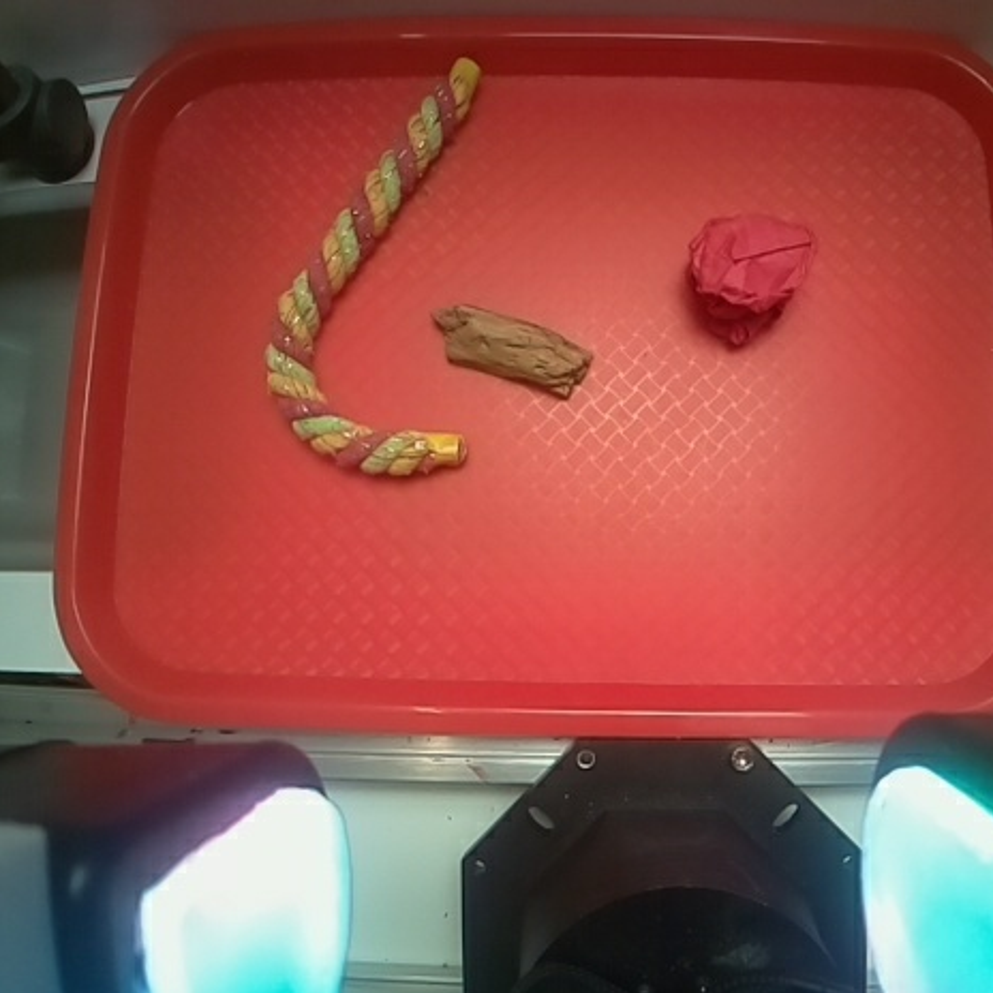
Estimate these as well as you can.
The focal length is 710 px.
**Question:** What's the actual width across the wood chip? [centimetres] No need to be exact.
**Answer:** Around 2 cm across.

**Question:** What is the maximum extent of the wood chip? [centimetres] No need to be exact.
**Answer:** Best guess, 7 cm.

